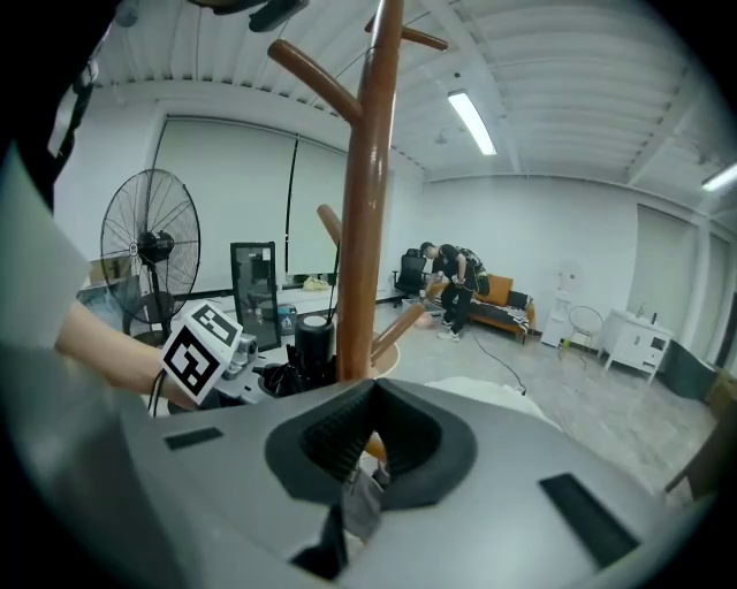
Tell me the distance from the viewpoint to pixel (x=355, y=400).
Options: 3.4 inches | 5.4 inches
3.4 inches
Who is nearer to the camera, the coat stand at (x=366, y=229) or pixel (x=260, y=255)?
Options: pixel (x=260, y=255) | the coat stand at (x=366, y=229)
the coat stand at (x=366, y=229)
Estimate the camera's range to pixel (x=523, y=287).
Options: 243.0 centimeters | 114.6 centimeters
243.0 centimeters
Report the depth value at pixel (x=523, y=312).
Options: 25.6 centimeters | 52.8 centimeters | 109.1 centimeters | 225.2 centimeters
225.2 centimeters
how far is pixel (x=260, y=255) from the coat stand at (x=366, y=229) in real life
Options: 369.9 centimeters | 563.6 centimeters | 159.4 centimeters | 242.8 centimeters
159.4 centimeters
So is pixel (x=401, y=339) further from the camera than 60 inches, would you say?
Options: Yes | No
Yes
